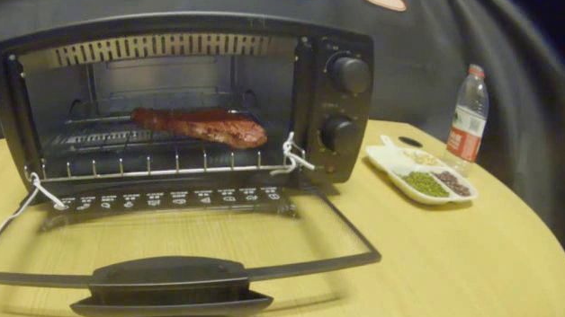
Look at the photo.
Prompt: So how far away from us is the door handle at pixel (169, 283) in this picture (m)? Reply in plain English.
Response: The door handle at pixel (169, 283) sits 0.130m from the camera.

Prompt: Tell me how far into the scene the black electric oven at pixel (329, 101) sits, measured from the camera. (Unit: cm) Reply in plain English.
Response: The depth of the black electric oven at pixel (329, 101) is 27.8cm.

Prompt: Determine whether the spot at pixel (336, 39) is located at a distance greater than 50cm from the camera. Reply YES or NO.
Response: NO

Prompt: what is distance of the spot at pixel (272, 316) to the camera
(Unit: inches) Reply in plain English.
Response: From where the picture was taken, the spot at pixel (272, 316) is about 6.7in away.

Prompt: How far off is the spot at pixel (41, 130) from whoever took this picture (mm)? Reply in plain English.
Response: From where the picture was taken, the spot at pixel (41, 130) is about 215mm away.

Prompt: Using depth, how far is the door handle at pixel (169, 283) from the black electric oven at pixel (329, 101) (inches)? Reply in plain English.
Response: The distance separating the door handle at pixel (169, 283) and the black electric oven at pixel (329, 101) is roughly 9.0in.

